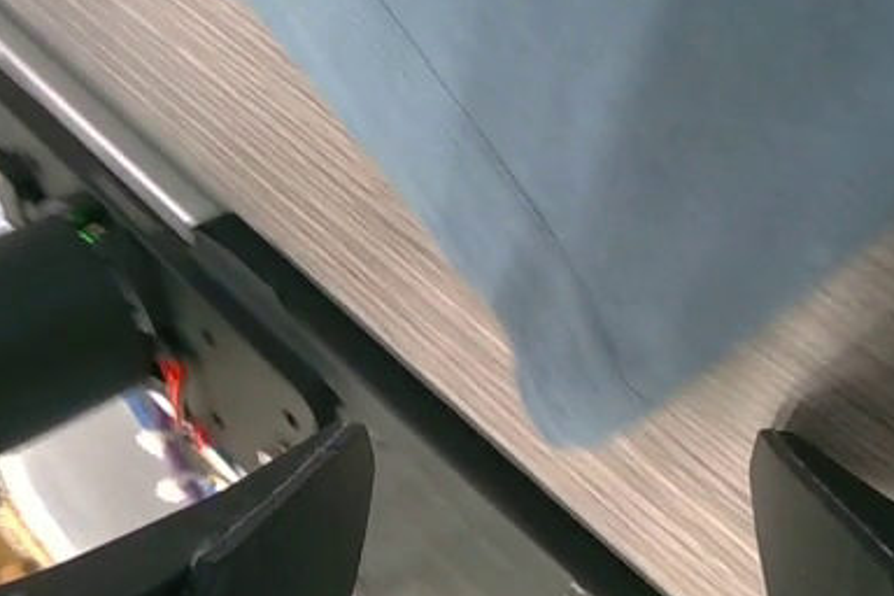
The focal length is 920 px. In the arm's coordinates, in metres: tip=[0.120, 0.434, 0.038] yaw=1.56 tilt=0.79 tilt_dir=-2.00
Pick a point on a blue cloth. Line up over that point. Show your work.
Blue cloth: pixel (660, 38)
Where the gripper would land: (648, 388)
Offset right in the image ≈ 0.000 m
Offset up in the image ≈ 0.062 m
Image right, in the arm's axes = (cos(yaw), sin(yaw)) = (cos(1.56), sin(1.56)) = (0.011, 1.000)
Image up, in the arm's axes = (-sin(yaw), cos(yaw)) = (-1.000, 0.011)
Move = offset right × image right + offset up × image up = 0.000 × (0.011, 1.000) + 0.062 × (-1.000, 0.011) = (-0.062, 0.001) m
New position = tip + move = (0.120, 0.434) + (-0.062, 0.001) = (0.058, 0.435) m
Length of the move = √((-0.062)² + 0.001²) = 0.062 m
Lined up already (within 0.02 m)? 0.062 ≥ 0.02, so no
